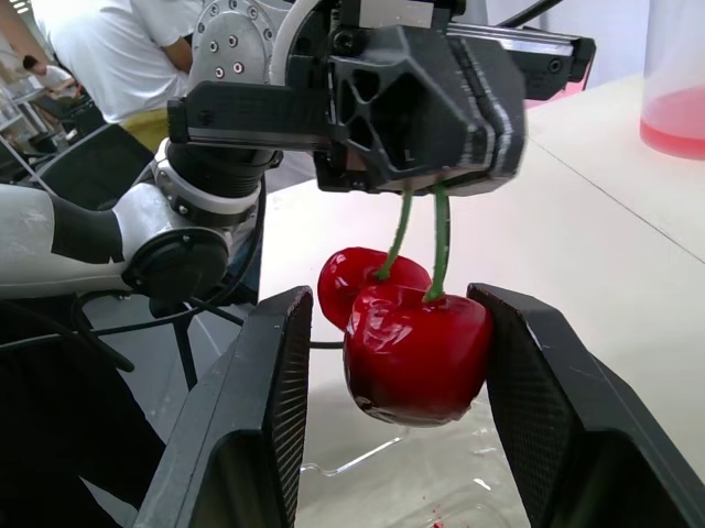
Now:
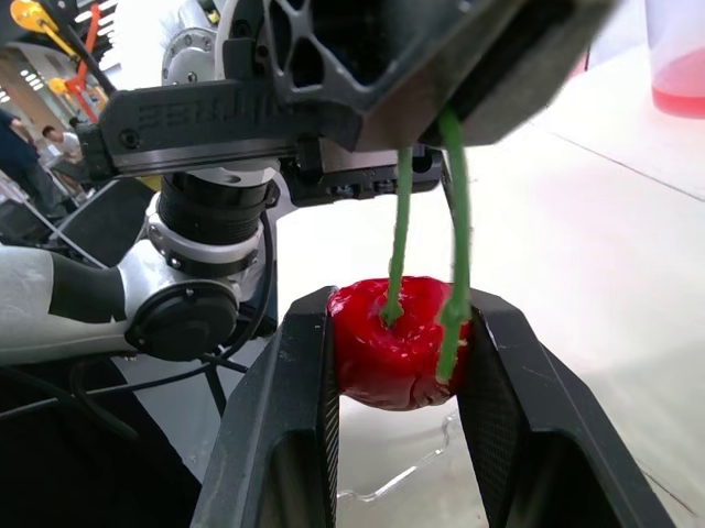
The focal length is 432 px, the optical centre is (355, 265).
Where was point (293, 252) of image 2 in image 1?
[279, 229]
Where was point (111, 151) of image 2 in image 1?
moved
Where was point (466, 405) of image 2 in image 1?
on the gripper
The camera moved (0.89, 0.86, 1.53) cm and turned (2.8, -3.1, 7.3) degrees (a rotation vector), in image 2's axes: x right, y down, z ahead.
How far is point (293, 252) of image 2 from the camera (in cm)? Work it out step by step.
In image 1: (279, 229)
Lens distortion: small
With the camera's turn undone = (279, 229) rotated by (-2.8, 3.1, -7.3) degrees = (300, 259)
Parallax in x = 300 - 293 = 7 px, too small to triangulate
Depth ≈ 60.4 cm
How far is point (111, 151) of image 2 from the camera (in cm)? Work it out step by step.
In image 1: it moved, so can't triangulate
Depth ≈ 10.3 cm
